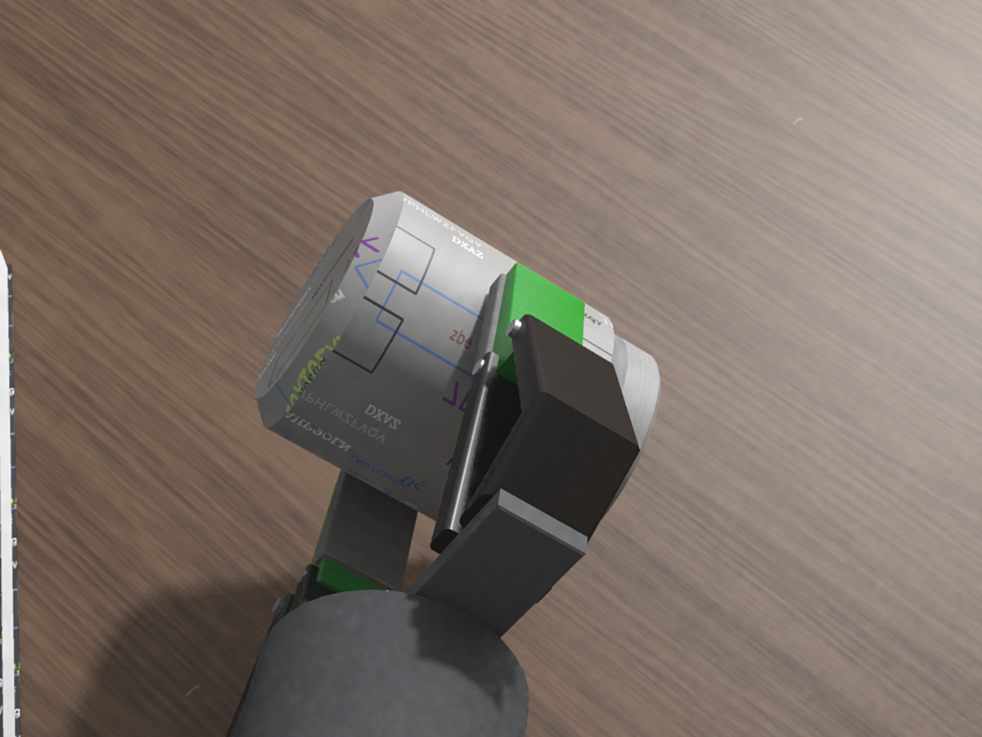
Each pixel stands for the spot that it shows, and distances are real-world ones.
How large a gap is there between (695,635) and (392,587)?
109 mm

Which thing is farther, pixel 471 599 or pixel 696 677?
pixel 696 677

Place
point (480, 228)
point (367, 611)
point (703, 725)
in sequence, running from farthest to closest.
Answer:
point (480, 228), point (703, 725), point (367, 611)

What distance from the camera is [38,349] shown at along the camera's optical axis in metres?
0.545

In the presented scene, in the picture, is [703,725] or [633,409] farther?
[703,725]

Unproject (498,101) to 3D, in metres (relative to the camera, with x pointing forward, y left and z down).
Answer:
(0.619, -0.003, -0.107)

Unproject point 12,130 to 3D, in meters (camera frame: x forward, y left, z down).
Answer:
(0.604, 0.187, -0.093)

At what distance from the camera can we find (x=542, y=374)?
1.104 ft

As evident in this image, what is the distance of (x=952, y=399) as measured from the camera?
54.3 cm

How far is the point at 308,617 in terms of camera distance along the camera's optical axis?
1.109 ft

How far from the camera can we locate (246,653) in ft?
1.580

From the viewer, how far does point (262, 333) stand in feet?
1.809

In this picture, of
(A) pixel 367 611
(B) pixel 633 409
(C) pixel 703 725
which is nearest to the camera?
(A) pixel 367 611

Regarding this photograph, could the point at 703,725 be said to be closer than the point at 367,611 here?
No

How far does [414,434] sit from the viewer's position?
16.22 inches

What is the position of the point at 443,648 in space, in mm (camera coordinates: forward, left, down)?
(329, 10, 59)

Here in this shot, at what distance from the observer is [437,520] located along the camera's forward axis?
0.342 metres

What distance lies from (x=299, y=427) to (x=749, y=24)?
1.062 feet

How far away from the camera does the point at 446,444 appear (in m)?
0.414

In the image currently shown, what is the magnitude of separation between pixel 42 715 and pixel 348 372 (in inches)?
6.19

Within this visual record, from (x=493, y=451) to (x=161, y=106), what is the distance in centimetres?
31.4

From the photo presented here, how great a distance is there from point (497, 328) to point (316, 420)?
0.058m

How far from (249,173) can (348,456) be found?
205 millimetres
